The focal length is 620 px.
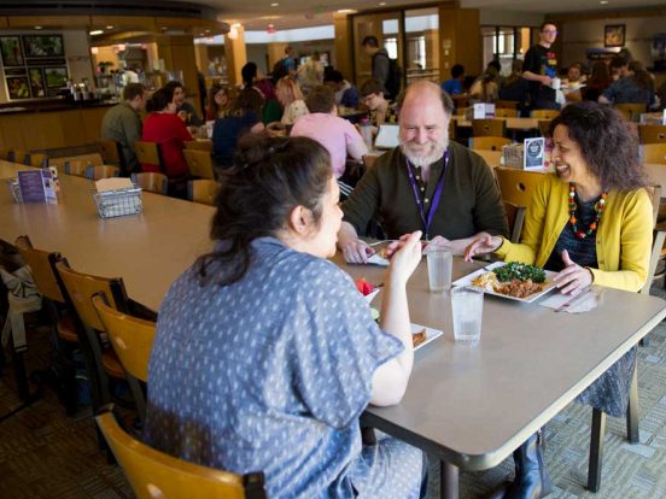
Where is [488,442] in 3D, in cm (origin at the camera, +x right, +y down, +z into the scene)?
(27, 34, 106)

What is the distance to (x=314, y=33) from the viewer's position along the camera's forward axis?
63.8 ft

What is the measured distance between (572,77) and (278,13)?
658cm

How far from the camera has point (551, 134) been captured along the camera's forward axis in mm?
2124

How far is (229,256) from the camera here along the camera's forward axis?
3.71 feet

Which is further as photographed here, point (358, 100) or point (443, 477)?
point (358, 100)

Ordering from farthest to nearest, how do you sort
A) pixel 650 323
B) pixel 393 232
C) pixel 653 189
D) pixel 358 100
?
pixel 358 100 → pixel 393 232 → pixel 653 189 → pixel 650 323

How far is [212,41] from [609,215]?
2014 centimetres

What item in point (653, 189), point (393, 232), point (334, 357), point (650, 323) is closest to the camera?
point (334, 357)

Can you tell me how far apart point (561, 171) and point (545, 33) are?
4907 mm

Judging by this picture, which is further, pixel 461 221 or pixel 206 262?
pixel 461 221

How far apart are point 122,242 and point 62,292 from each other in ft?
1.84

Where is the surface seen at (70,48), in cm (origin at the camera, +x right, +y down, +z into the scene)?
(-485, -373, 1185)

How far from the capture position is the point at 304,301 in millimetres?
1039

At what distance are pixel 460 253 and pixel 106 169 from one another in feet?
10.2

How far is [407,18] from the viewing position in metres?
12.5

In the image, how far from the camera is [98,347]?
2123 millimetres

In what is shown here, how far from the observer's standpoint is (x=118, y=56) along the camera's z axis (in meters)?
15.0

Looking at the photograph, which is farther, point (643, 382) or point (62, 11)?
point (62, 11)

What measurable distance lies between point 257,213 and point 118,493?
1.56 m

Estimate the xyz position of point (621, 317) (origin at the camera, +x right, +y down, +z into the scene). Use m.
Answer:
(0.72, 0.17, 1.50)

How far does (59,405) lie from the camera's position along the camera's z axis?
9.50ft

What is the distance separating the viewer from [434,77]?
12.7m
